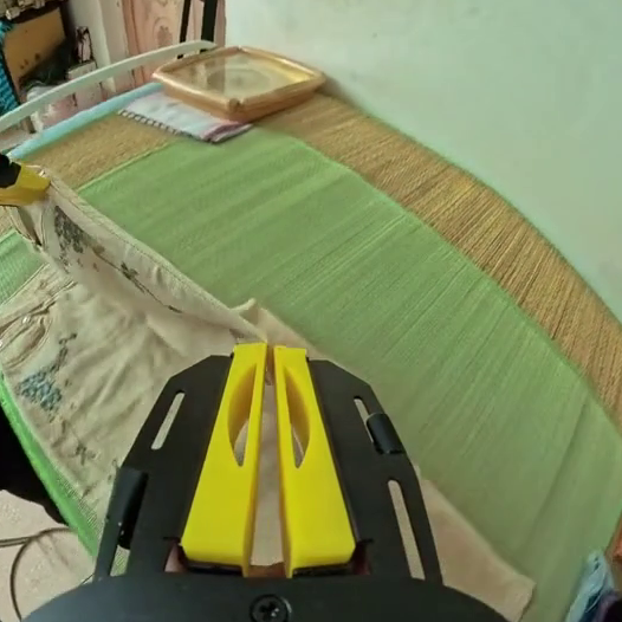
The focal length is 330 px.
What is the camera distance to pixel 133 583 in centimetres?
3.8

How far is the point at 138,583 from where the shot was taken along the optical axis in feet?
0.12

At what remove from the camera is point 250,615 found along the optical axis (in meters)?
0.04

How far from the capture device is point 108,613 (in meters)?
0.03

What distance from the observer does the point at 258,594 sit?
1.58 inches

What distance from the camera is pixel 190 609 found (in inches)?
1.41

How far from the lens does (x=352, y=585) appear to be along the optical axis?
0.04 m

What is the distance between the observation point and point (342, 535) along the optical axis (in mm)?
58
